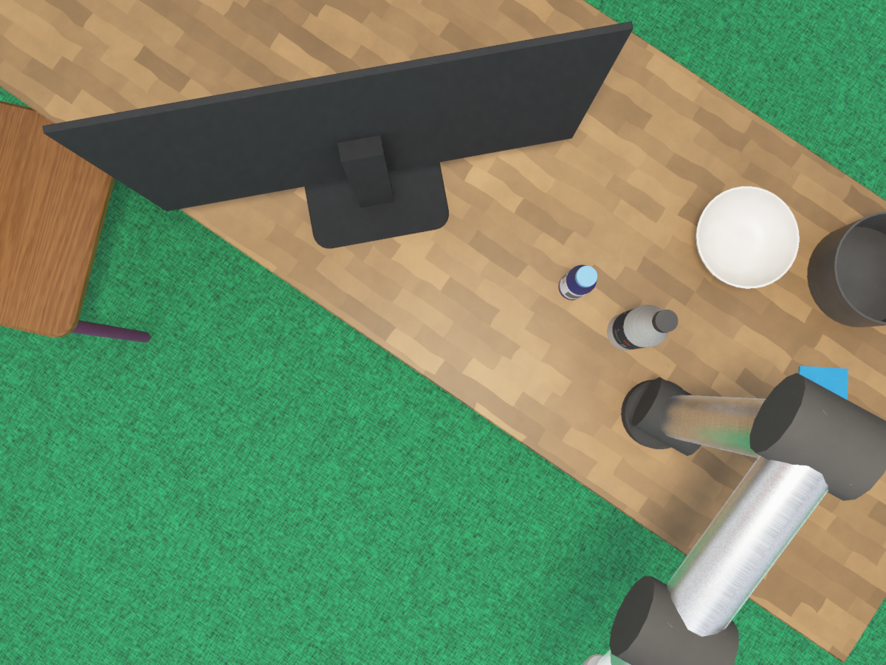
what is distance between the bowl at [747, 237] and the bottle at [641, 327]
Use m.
Approximately 0.31 metres.
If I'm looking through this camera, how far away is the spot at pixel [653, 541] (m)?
Approximately 2.05 metres.
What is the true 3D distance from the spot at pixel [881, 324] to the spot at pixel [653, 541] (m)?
Approximately 1.01 metres.
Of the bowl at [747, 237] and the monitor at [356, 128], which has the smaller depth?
The monitor.
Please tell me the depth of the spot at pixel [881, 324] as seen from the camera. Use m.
Approximately 1.21 metres.
